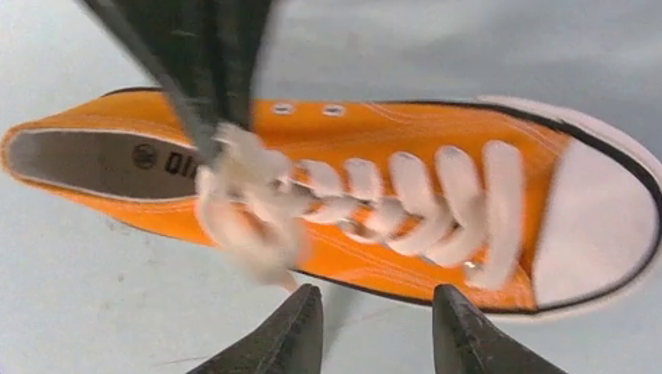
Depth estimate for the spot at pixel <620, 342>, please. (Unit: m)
0.236 meters.
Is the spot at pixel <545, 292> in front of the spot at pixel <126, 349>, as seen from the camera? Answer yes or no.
Yes.
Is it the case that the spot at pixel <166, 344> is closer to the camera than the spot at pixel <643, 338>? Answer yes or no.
No.
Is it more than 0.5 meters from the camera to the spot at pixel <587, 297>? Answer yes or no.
No.
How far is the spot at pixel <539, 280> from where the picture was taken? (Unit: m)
0.206 meters.
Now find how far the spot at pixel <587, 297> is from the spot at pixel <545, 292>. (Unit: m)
0.015 meters.
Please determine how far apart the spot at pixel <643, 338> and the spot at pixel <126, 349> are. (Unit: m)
0.251 meters.
